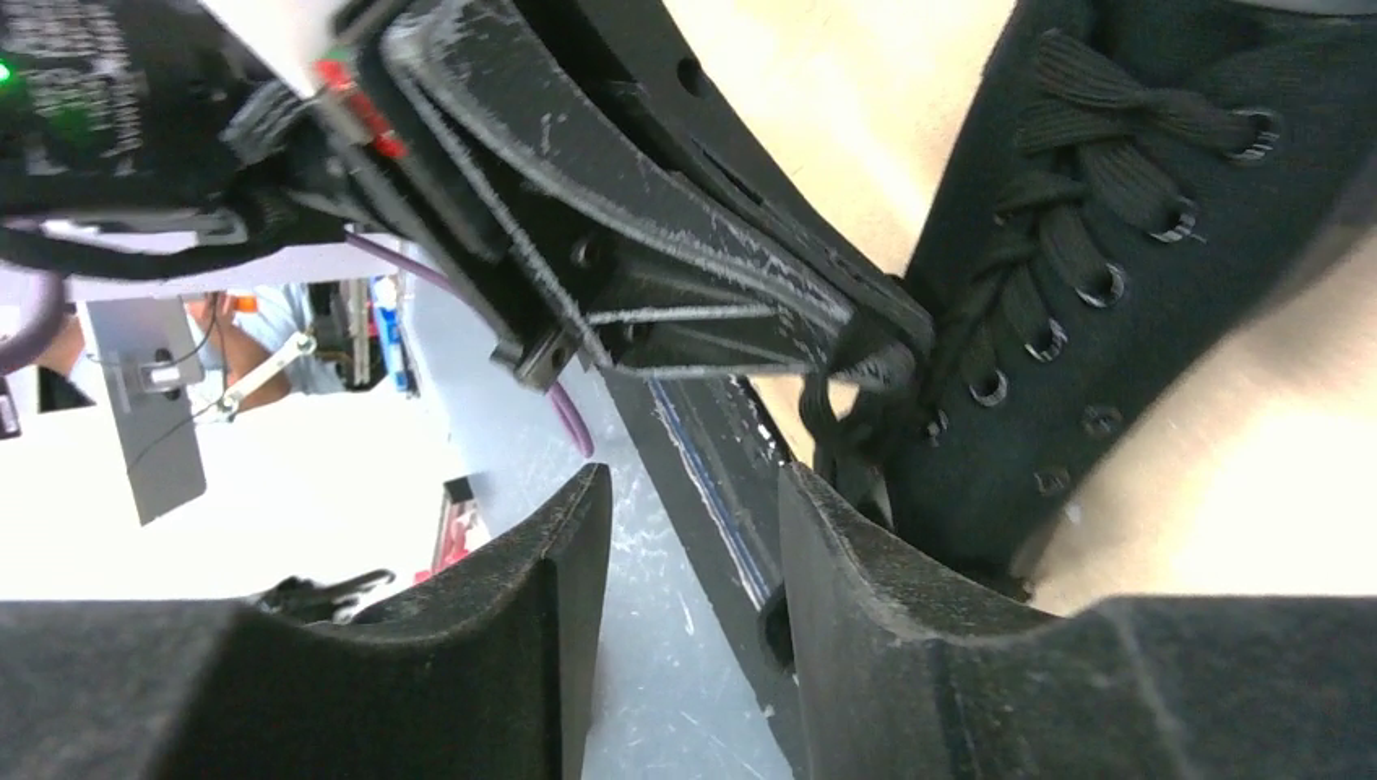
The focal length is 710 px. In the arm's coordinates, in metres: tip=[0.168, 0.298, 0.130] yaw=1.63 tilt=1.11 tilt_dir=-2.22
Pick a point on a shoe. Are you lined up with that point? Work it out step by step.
Shoe: at (1160, 179)
Spot straight below the gripper: (880, 428)
Error right in the picture ~ 0.052 m
Error up in the picture ~ 0.059 m
Picture right, in the arm's axes = (cos(yaw), sin(yaw)) = (cos(1.63), sin(1.63)) = (-0.059, 0.998)
Picture up, in the arm's axes = (-sin(yaw), cos(yaw)) = (-0.998, -0.059)
Move = error right * picture right + error up * picture up = 0.052 * (-0.059, 0.998) + 0.059 * (-0.998, -0.059) = (-0.062, 0.048) m
New position = tip + move = (0.168, 0.298) + (-0.062, 0.048) = (0.106, 0.346) m
Distance to move = sqrt((-0.062)**2 + 0.048**2) = 0.078 m
Lined up (within 0.02 m)? 0.078 >= 0.02, so no
